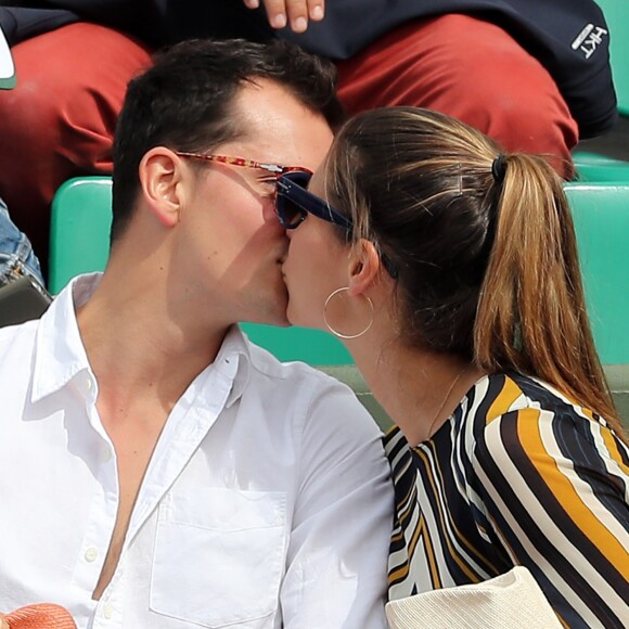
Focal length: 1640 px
**Which is the more distant of the spot at 539,452 and the white shirt collar?**
It would be the white shirt collar.

**I want to know how far the gold hoop earring is from the camera. In m, please. Roughly is fine.**
1.5m or so.

**Camera-to-spot at 345,161 range? In m, please. Roughly is fine.**
Around 1.5m.

**Estimate how far from the lens the spot at 197,450 is. In m, please. Roughly is fine.**
1.5m, roughly.

**How far off is the spot at 342,322 from whoever took this picture? In m, please. Roughly is fine.**
It's about 1.5m away.

